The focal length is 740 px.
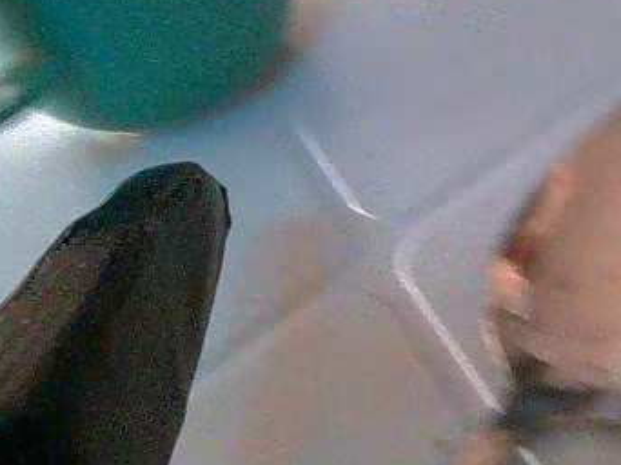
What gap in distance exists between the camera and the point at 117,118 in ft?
0.546

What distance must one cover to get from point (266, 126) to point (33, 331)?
0.109 metres

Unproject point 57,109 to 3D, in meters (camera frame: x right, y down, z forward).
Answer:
(-0.055, -0.027, 0.165)

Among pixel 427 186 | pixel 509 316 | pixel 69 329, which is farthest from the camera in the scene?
pixel 427 186

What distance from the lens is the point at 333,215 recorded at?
0.474 ft

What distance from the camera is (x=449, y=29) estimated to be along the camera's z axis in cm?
17.8

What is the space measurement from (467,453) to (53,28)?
10.5 cm

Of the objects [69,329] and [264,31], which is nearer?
[69,329]

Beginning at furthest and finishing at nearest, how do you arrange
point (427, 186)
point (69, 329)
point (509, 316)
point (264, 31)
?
point (264, 31) > point (427, 186) > point (509, 316) > point (69, 329)

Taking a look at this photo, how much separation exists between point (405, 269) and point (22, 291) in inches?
2.87

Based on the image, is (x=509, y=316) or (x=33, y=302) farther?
(x=509, y=316)

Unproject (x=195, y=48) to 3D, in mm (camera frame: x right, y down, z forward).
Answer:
(-25, -39, 156)

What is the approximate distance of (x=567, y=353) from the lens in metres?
0.102

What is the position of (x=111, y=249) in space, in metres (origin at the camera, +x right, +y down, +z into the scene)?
(-0.020, 0.002, 0.076)

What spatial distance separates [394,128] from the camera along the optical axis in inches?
6.19

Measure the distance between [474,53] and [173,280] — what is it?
4.32 inches

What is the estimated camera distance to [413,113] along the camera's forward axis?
159 millimetres

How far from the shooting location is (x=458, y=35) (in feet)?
0.575

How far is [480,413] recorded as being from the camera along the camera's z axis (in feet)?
0.355

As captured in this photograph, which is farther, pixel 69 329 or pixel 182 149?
pixel 182 149

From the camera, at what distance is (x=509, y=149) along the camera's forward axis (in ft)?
0.471

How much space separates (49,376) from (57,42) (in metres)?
0.098
